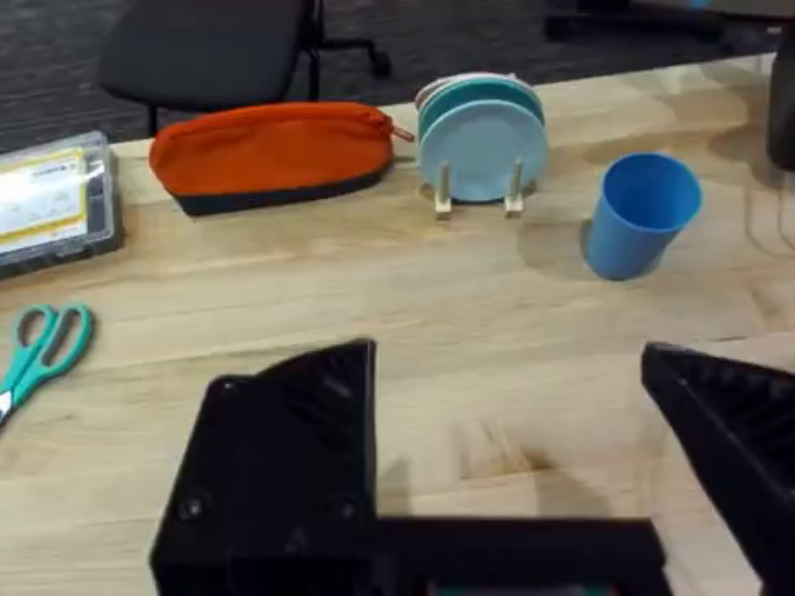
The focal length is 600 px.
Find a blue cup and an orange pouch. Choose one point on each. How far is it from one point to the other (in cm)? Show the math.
Blue cup: at (648, 207), depth ≈ 52.3 cm
Orange pouch: at (279, 154), depth ≈ 57.5 cm
Offset in the image plane ≈ 33.4 cm
Depth offset = 57.5 − 52.3 = 5.2 cm
Distance = √(offset in the image plane² + depth offset²) = √(33.4² + 5.2²) = 33.8 cm
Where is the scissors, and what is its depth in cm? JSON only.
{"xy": [33, 366], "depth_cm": 55.8}
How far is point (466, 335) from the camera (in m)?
0.55
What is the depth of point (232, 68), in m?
1.28
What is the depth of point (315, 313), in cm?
56.8
